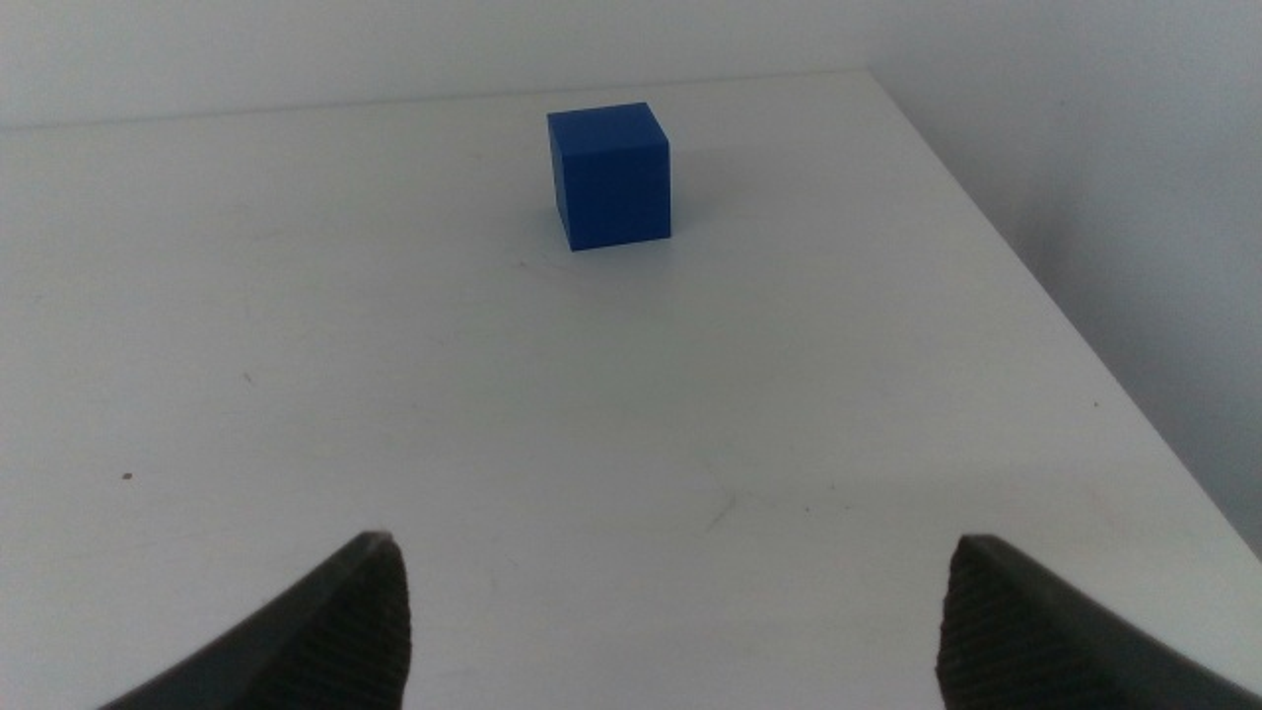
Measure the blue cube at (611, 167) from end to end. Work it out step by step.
Physical span ≈ 7.0 cm
Edges: (604, 107), (620, 244)
Apparent span = √((620 - 604)² + (244 - 107)²) = 138 px
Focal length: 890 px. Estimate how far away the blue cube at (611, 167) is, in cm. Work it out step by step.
Depth = focal length · physical span / apparent span = 890 · 7.0 / 138 = 45.1 cm
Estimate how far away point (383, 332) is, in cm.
39.8
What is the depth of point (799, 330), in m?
0.385
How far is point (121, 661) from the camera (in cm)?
26.6
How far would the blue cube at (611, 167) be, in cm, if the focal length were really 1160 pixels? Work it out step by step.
Depth = focal length · physical span / apparent span = 1160 · 7.0 / 138 = 58.8 cm
